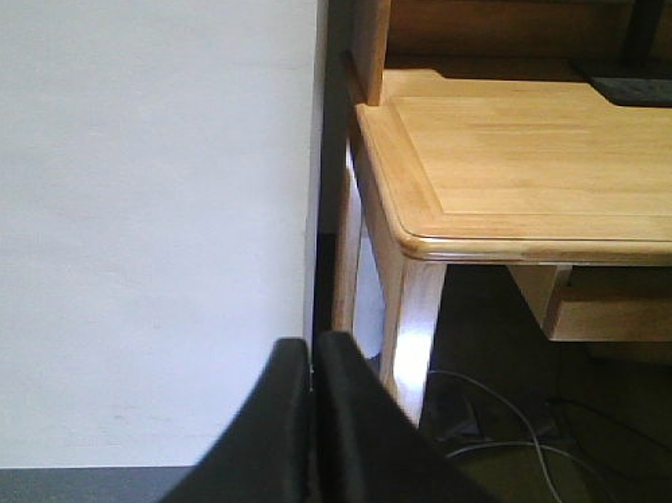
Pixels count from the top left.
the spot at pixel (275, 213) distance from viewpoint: 848 mm
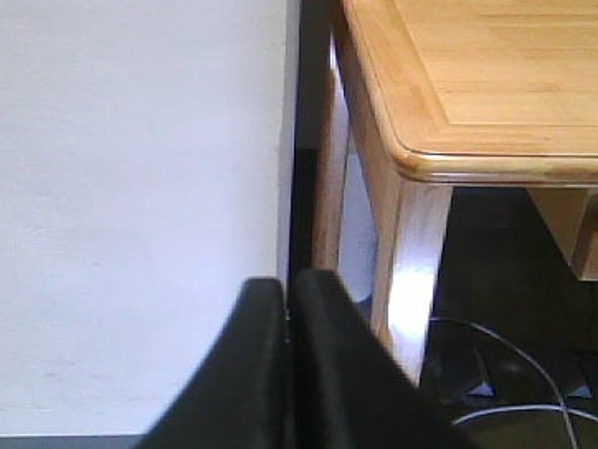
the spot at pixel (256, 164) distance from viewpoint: 874 mm
